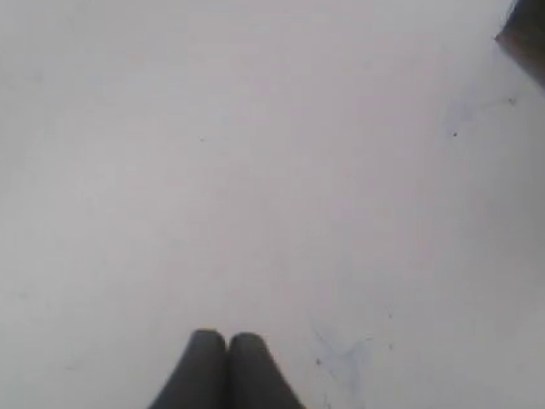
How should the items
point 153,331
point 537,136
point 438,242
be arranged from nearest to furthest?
1. point 153,331
2. point 438,242
3. point 537,136

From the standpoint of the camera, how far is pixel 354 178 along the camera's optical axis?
0.298m

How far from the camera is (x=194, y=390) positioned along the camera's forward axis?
0.092 metres

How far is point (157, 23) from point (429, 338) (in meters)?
0.202

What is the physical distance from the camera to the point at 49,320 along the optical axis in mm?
267

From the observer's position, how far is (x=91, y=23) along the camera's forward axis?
32.3 cm

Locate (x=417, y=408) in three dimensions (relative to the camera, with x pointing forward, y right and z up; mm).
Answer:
(262, 58, -83)

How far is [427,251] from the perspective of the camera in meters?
0.286

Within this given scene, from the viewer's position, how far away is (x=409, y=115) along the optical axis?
0.310 meters

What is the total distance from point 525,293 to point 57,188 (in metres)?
0.213

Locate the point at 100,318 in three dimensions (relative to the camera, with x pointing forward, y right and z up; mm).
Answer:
(269, -74, -49)

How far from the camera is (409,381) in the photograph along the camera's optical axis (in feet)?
0.871

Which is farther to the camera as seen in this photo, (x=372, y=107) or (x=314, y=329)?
(x=372, y=107)

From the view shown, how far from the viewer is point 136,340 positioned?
0.873ft

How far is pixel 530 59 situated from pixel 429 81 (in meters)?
0.050

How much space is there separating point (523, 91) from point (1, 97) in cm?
25.3

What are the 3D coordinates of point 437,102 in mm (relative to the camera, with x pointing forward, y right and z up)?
(314, 79, 49)

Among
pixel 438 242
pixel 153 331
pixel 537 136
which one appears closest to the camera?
pixel 153 331

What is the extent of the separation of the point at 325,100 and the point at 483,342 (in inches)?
5.15

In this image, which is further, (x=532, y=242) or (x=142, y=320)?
(x=532, y=242)

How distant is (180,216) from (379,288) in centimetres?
9.4

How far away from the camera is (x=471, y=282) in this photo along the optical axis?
0.925 ft

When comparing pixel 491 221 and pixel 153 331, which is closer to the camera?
pixel 153 331
